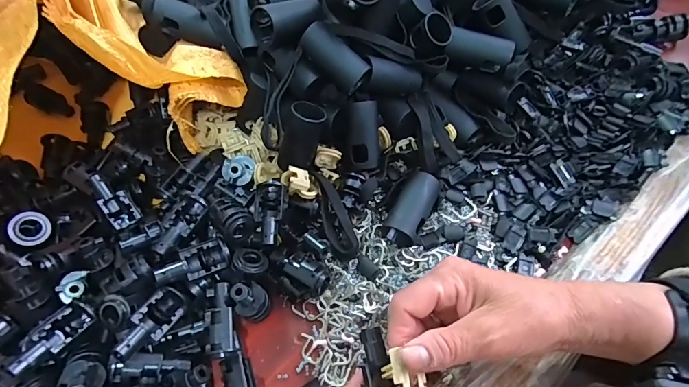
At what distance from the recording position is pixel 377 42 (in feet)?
1.131

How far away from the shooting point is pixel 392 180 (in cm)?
36.3

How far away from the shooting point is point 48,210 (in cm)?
34.3

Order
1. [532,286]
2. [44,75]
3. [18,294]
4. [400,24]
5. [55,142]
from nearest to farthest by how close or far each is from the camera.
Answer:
[532,286] < [18,294] < [400,24] < [55,142] < [44,75]

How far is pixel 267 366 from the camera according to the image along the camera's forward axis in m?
0.307

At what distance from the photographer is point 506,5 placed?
0.356 metres

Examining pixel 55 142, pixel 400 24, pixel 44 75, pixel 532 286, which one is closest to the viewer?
pixel 532 286

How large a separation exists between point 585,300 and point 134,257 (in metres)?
0.302

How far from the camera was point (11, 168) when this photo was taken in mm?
377

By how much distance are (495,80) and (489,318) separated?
9.70 inches

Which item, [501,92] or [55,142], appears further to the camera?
[55,142]

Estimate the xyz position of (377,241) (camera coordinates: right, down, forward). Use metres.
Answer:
(0.029, 0.042, 0.338)

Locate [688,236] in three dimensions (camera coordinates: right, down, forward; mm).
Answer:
(327, 41, 365)

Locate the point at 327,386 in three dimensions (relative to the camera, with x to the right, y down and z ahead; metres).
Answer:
(-0.013, 0.148, 0.294)

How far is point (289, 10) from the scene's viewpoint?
12.39 inches

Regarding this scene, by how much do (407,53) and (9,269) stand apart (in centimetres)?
35.8

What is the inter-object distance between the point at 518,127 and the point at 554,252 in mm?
119

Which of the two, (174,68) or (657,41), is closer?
(174,68)

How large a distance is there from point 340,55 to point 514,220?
20.9cm

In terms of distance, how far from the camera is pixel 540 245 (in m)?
0.326

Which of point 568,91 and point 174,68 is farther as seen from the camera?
point 568,91

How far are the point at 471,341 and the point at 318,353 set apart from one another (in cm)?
14.1

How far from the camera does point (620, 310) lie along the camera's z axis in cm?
22.0
